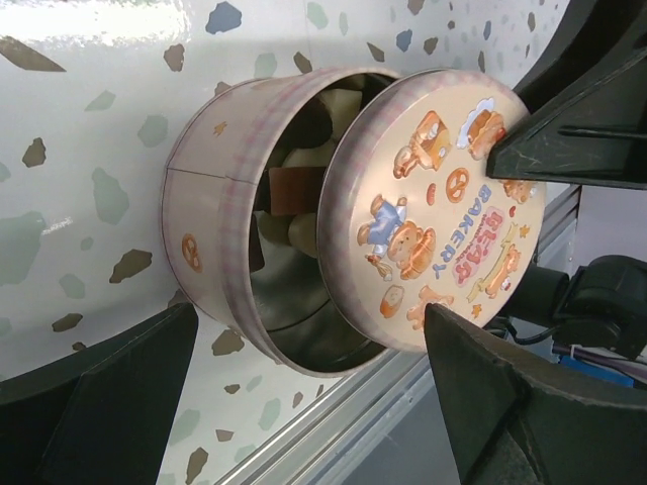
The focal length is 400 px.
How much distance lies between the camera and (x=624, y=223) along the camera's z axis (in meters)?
0.608

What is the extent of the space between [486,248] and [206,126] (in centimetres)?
14.1

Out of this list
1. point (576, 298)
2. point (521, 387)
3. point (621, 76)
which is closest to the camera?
point (521, 387)

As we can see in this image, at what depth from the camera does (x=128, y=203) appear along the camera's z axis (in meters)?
0.160

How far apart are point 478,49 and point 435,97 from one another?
223mm

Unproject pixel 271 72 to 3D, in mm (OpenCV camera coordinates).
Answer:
(-29, -86, 194)

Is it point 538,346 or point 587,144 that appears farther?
point 538,346

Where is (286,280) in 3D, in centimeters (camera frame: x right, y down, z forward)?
(-2.4, 1.9, 21.8)

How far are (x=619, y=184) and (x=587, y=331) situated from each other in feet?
0.737

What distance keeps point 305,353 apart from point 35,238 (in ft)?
0.406

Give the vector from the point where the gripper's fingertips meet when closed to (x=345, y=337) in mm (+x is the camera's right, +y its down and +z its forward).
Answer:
(17, 26, 69)

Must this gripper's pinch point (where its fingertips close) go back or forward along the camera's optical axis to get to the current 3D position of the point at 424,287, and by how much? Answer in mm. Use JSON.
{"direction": "forward", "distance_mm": 27}

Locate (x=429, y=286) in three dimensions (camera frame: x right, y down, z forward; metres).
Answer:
(0.045, 0.018, 0.178)

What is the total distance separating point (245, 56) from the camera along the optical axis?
0.182 m

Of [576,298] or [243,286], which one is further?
[576,298]

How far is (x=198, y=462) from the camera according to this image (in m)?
0.212

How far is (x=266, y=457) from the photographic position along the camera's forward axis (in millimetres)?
247

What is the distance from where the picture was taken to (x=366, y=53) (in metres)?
0.238

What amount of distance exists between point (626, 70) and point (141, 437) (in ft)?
0.757

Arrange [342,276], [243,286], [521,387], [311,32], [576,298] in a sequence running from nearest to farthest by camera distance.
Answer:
[521,387]
[243,286]
[342,276]
[311,32]
[576,298]

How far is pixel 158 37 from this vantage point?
0.155 metres

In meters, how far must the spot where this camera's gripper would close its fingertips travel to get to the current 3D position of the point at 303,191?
0.056

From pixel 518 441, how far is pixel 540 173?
5.59 inches

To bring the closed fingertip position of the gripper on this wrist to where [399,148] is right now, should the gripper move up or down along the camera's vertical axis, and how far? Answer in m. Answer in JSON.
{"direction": "up", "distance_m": 0.061}

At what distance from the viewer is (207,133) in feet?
0.504

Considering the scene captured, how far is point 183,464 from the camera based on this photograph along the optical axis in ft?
0.675

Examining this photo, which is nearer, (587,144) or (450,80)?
(450,80)
